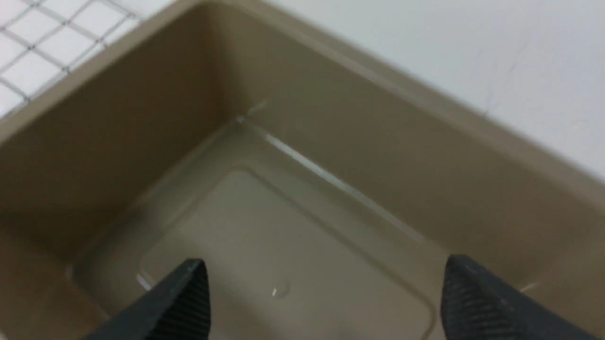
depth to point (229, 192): 30 centimeters.
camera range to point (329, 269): 27 centimeters.
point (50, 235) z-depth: 24 centimeters.
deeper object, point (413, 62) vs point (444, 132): Point (413, 62).
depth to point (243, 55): 27 centimeters.
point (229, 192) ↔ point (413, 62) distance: 19 centimeters.
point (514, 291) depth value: 10 centimeters.
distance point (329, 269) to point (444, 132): 11 centimeters.
